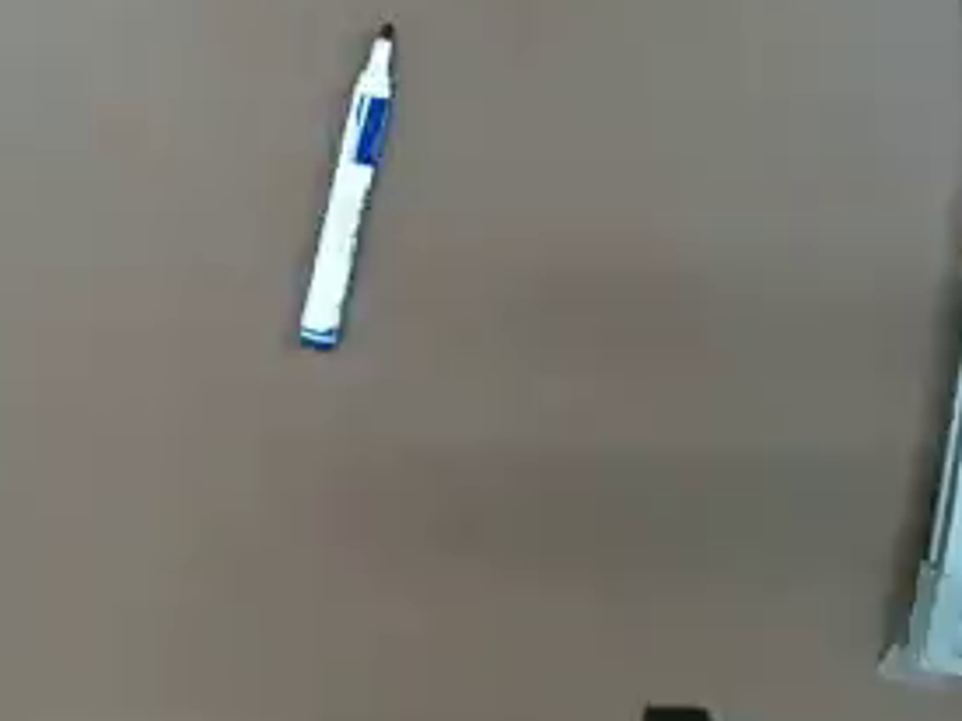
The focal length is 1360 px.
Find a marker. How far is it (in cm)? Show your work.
Pixel: (348, 183)
Opposite edges: (316, 349), (387, 24)
Apparent size = √((387 - 316)² + (349 - 24)²) = 333 px
Physical size ≈ 13.6 cm
Distance = focal length · physical size / apparent size = 1360 · 13.6 / 333 = 55.5 cm
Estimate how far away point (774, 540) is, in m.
0.587
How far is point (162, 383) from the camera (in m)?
0.573
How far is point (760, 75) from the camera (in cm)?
56.4
